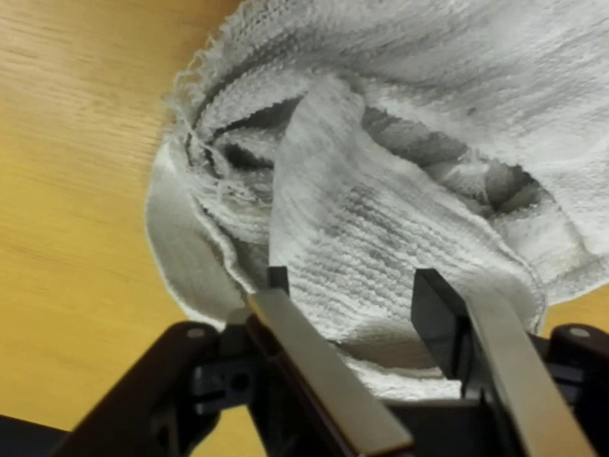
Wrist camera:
Estimate the distance between the camera and the crumpled towel located at [494, 89]. I need it in inches.

6.7 inches

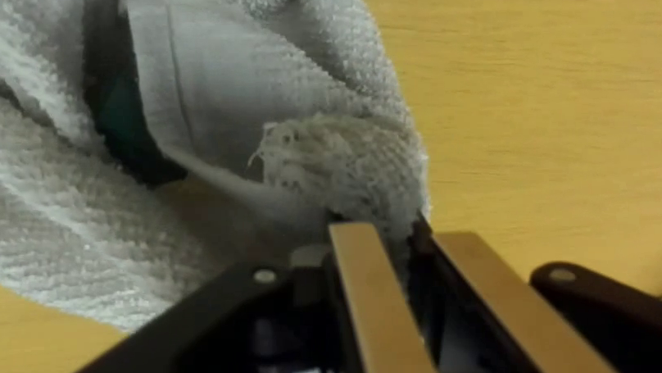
Estimate the distance between the camera and the dark green toy block located at [125, 120]. I need it in inches.

8.8 inches

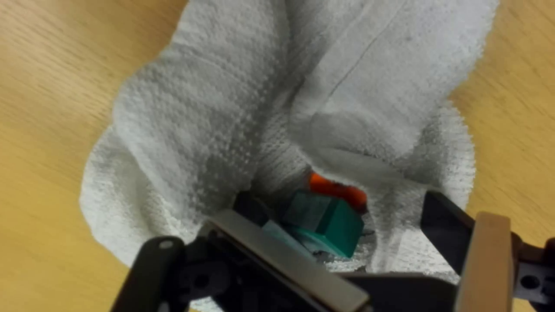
Estimate the distance between the camera and the green block located at [336, 228]. I need it in inches.

6.5 inches

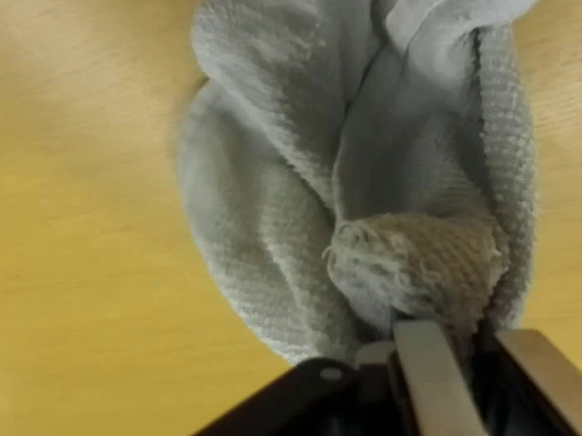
Estimate the distance between the camera and the point at [390, 259]. I need it in inches.

5.9 inches

